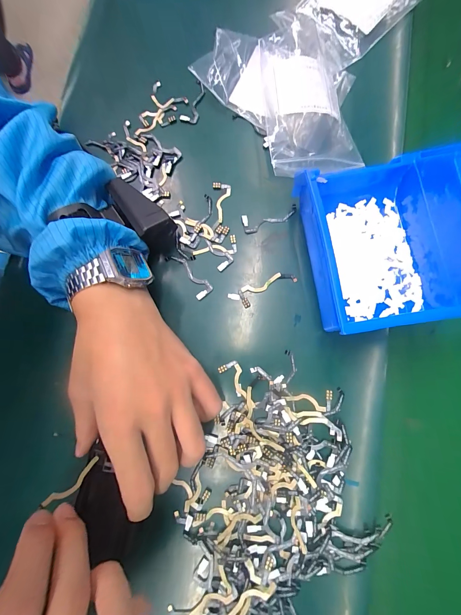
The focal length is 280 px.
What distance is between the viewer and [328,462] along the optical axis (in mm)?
219

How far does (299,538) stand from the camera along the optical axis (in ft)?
0.683

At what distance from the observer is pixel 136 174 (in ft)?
0.922

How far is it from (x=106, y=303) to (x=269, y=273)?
14.0 cm

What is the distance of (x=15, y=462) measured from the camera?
0.239m

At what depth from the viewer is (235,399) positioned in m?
0.236

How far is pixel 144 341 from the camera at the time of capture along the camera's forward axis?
0.197 metres

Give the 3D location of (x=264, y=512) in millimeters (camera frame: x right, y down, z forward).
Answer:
(26, 158, 214)

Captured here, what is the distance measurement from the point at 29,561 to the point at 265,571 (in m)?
0.159

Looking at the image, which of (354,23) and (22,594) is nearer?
(22,594)

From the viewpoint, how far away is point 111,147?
11.42 inches

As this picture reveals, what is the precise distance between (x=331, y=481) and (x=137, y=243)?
0.805 feet

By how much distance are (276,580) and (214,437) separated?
107 mm

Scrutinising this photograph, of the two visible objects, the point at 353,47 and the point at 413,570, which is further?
the point at 353,47

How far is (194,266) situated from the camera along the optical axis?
263 mm

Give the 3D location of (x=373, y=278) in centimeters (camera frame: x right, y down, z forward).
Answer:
(12.5, -2.5, 24.2)

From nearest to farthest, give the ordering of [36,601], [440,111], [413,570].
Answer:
[36,601] < [413,570] < [440,111]

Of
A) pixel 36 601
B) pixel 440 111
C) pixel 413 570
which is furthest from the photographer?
pixel 440 111

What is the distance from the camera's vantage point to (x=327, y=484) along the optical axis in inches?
8.52

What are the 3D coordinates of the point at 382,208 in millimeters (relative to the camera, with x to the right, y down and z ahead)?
(141, -92, 256)

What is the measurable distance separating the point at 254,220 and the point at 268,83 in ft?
0.456

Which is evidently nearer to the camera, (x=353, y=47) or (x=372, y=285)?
(x=372, y=285)

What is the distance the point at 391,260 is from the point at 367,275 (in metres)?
0.027
